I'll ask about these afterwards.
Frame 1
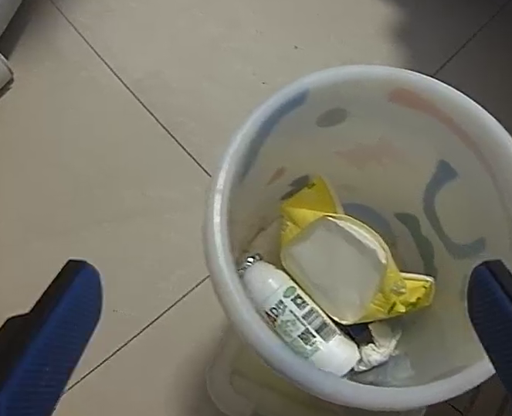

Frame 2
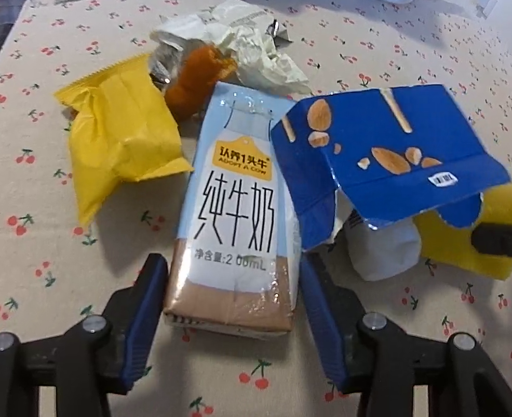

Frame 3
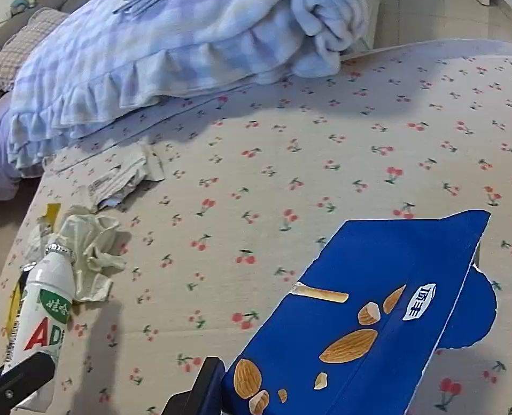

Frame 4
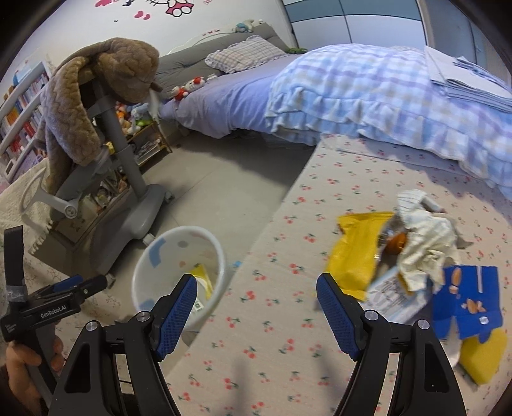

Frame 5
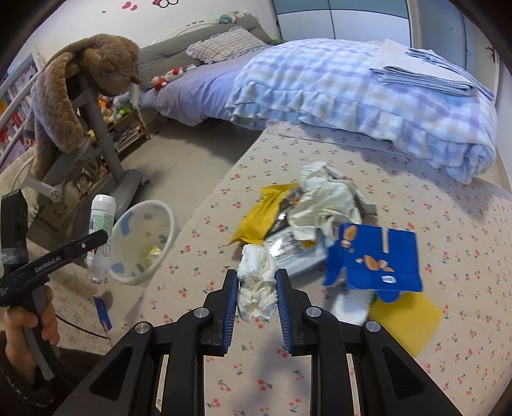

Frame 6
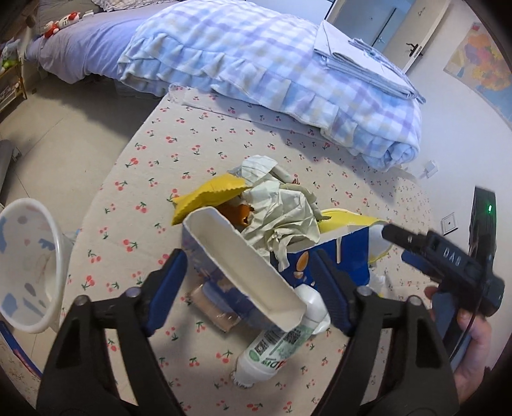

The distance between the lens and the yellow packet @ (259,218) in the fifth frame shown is 24.3 cm.
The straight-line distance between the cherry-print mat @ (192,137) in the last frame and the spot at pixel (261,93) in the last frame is 13.4 cm.
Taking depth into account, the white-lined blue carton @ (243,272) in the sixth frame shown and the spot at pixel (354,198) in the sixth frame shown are 28.7 cm apart.
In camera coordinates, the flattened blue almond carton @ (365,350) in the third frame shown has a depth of 7.5 cm.
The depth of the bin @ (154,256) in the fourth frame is 34.2 cm.
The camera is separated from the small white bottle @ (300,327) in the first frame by 34.6 cm.
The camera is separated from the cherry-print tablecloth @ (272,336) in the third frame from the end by 18.8 cm.
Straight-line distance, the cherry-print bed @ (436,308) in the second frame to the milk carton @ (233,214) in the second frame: 14.5 cm.
